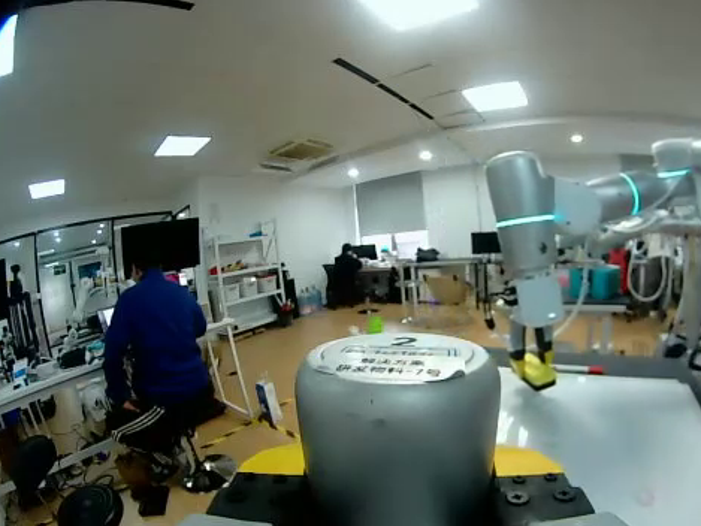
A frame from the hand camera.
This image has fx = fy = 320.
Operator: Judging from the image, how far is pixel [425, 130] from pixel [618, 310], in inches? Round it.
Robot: 138 in.
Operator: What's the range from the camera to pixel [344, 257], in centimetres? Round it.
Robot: 570 cm.
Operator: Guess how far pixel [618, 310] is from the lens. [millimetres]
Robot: 1090 mm.
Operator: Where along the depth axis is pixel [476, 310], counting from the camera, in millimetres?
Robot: 4552 mm.
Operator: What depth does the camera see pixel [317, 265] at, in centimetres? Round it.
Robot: 587 cm.
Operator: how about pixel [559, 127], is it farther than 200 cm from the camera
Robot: Yes.
